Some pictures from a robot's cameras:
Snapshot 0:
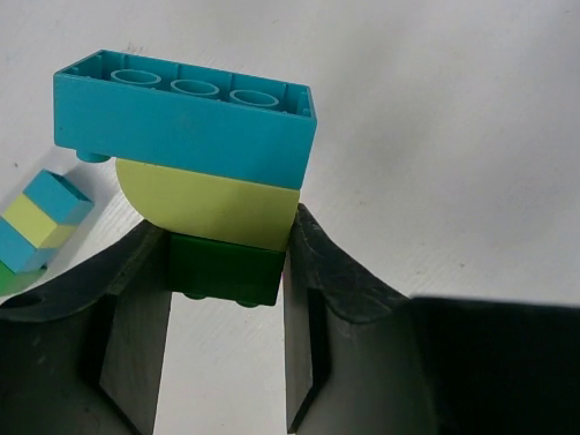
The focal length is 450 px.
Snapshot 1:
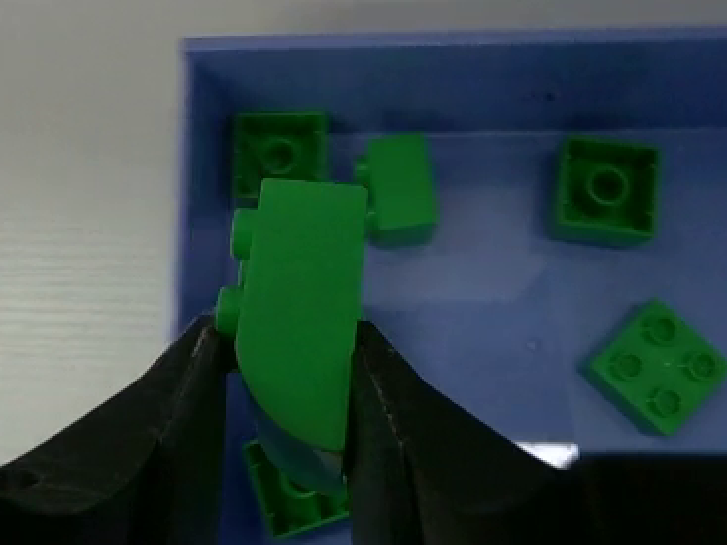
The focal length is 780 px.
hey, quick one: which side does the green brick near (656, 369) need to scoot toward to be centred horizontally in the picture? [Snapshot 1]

left

